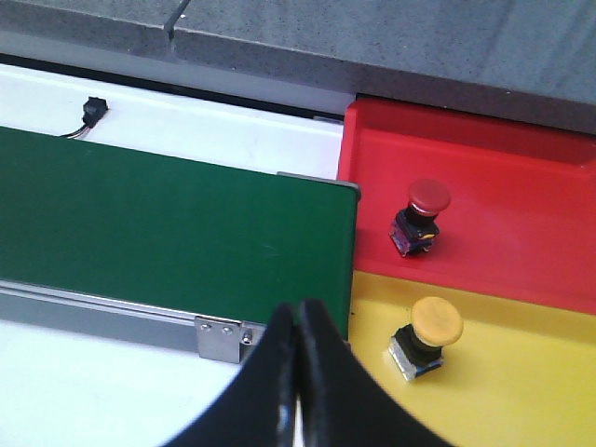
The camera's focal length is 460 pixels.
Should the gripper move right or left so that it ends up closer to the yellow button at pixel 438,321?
Right.

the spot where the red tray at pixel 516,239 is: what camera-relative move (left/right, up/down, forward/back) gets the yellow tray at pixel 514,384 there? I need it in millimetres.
50 millimetres right / 115 millimetres up / 100 millimetres forward.

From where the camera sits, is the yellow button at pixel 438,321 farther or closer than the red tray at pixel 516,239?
Closer.

